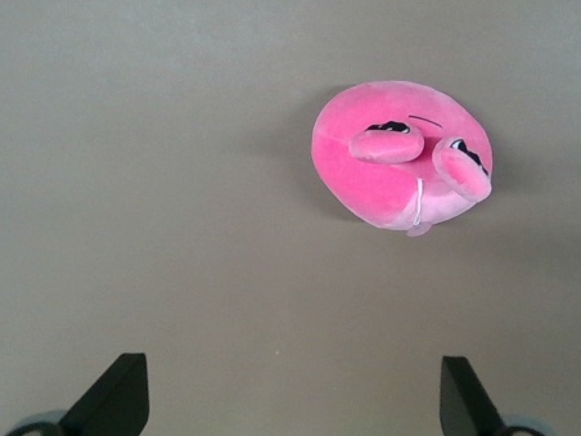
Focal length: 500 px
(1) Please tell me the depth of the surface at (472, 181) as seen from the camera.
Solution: Approximately 0.395 m
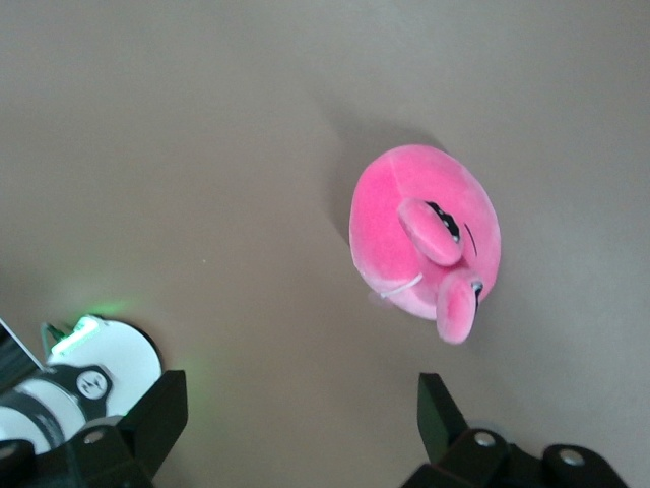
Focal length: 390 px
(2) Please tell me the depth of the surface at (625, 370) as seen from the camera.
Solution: Approximately 0.453 m
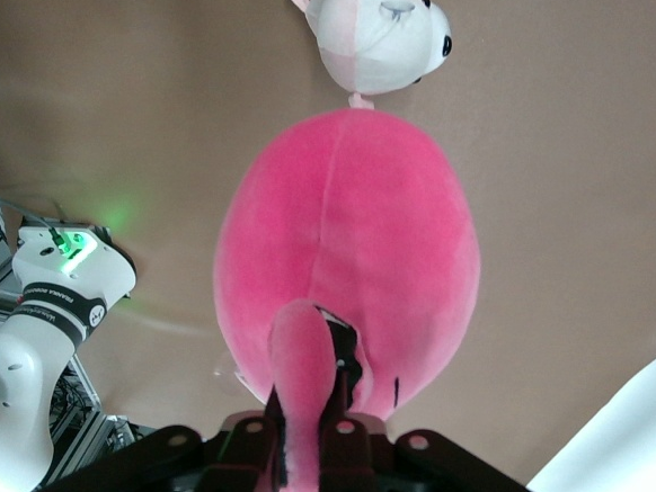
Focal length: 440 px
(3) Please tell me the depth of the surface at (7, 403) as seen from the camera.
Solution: Approximately 0.561 m
